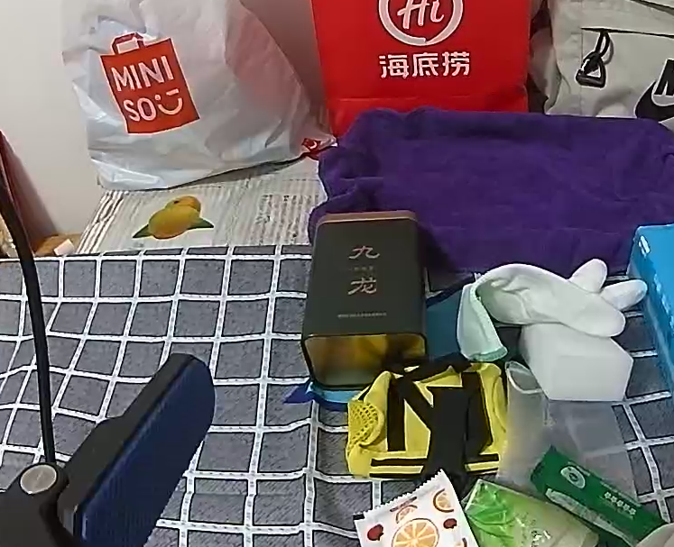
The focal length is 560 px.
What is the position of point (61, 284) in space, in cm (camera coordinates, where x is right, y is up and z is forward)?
(-28.0, -1.9, 51.3)

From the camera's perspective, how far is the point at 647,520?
256 mm

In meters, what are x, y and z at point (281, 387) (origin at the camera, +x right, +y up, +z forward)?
(-0.042, -0.083, 0.397)

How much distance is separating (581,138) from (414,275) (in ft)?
0.973

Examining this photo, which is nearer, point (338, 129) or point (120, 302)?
point (120, 302)

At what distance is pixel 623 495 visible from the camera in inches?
10.50

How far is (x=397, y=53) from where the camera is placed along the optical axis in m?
0.546

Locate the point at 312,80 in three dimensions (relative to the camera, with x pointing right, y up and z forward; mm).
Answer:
(-35, 233, 651)

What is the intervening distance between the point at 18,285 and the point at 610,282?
0.547 meters

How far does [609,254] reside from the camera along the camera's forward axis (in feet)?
1.367

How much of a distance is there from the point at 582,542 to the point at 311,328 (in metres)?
0.211

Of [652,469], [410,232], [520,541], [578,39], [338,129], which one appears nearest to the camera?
[520,541]

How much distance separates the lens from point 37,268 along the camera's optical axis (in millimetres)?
521

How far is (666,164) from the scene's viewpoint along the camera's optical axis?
0.476m

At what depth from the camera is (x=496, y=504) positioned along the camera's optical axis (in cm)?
27.2

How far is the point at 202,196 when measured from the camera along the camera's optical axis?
59.5 centimetres

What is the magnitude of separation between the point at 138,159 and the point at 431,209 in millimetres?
332

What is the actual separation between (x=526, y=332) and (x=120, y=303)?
361 millimetres

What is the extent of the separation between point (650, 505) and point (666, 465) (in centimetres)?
3.0

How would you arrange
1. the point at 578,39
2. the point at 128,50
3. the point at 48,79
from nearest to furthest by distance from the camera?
the point at 128,50 → the point at 578,39 → the point at 48,79

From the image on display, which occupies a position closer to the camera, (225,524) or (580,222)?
(225,524)

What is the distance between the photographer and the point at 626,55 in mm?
498
